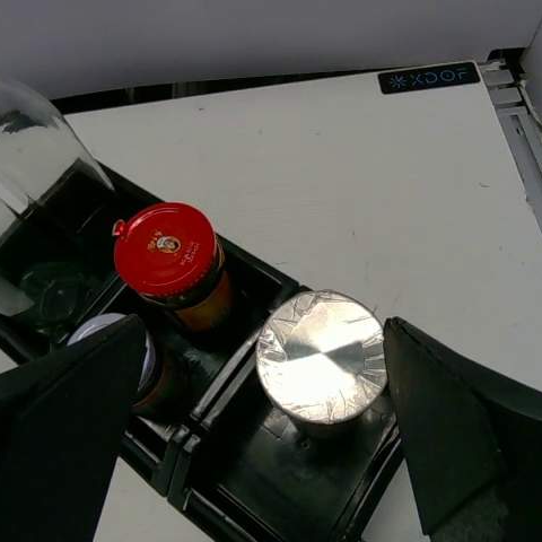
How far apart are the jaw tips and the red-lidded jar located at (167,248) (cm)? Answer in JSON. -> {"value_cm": 15.0}
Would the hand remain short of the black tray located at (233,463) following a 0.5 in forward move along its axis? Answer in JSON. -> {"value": true}
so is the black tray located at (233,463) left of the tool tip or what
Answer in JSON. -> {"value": true}
